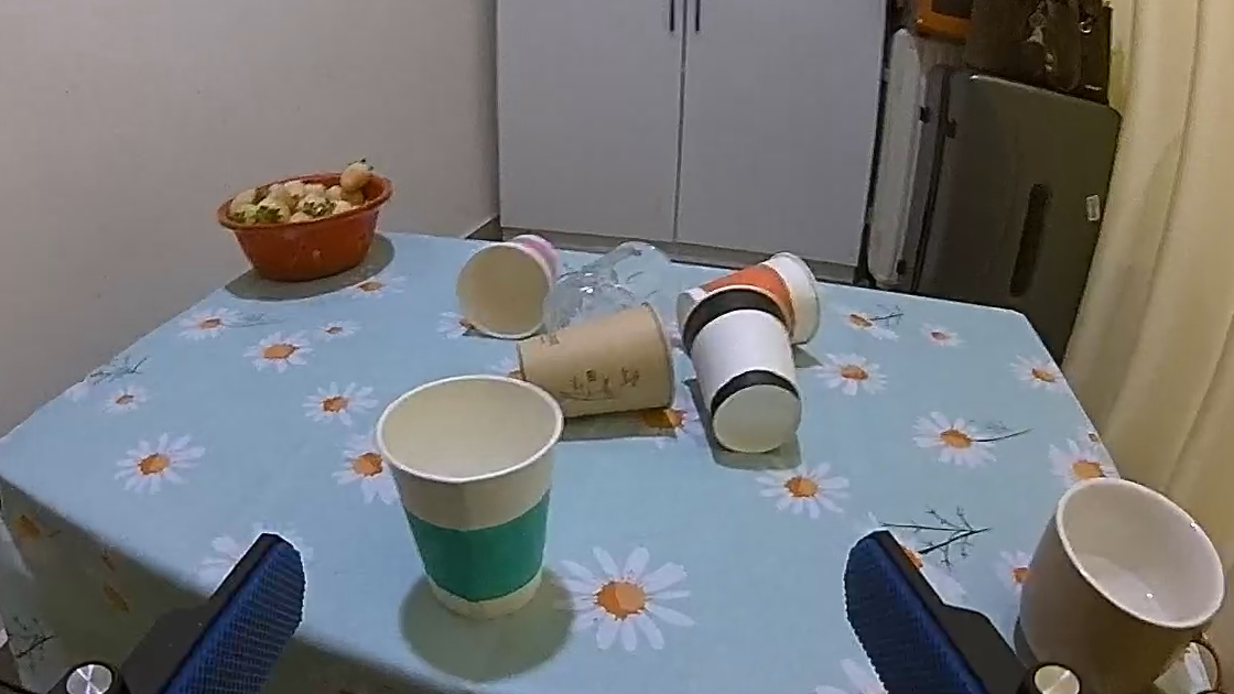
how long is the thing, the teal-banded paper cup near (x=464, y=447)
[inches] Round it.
4 in
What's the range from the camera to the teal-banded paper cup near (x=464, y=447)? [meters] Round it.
0.30 m
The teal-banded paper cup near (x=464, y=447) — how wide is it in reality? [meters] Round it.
0.06 m
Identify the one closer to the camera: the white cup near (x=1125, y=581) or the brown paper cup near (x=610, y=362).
the white cup
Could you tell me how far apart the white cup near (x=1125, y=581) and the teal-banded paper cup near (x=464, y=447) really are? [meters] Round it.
0.35 m
